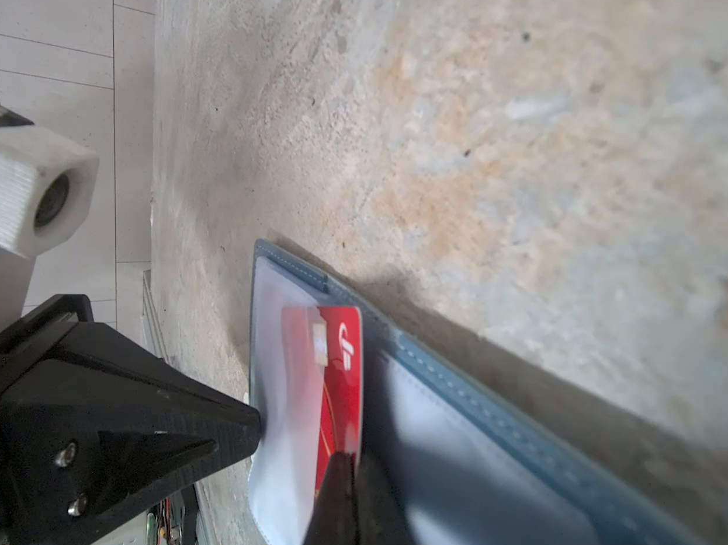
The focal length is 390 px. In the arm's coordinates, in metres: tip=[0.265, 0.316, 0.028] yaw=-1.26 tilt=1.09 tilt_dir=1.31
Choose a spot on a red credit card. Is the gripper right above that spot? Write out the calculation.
Red credit card: at (341, 407)
Going straight down, the gripper lands at: (395, 456)
Offset right in the picture ≈ -0.006 m
Offset up in the picture ≈ 0.013 m
Picture right, in the arm's axes = (cos(yaw), sin(yaw)) = (cos(-1.26), sin(-1.26)) = (0.306, -0.952)
Picture up, in the arm's axes = (-sin(yaw), cos(yaw)) = (0.952, 0.306)
Move = offset right × picture right + offset up × picture up = -0.006 × (0.306, -0.952) + 0.013 × (0.952, 0.306) = (0.011, 0.010) m
Target = tip + move = (0.265, 0.316) + (0.011, 0.010) = (0.276, 0.326) m
Length of the move = √(0.011² + 0.010²) = 0.015 m
Lined up (within 0.02 m)? 0.015 < 0.02, so yes
